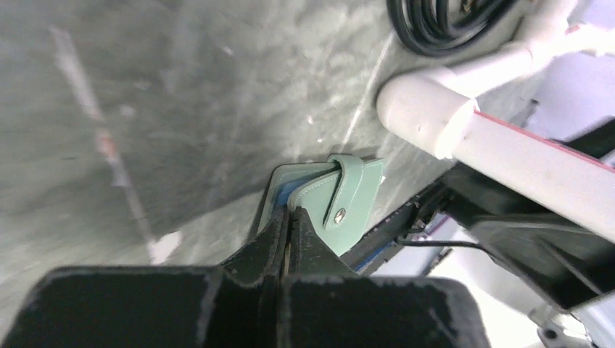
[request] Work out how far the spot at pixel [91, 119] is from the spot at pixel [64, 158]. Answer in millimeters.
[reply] 13 mm
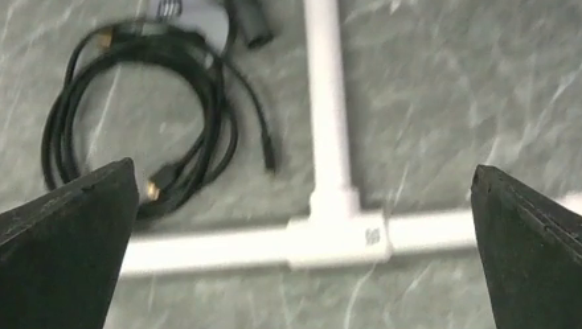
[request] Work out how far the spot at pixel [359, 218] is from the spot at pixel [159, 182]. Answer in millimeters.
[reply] 151 mm
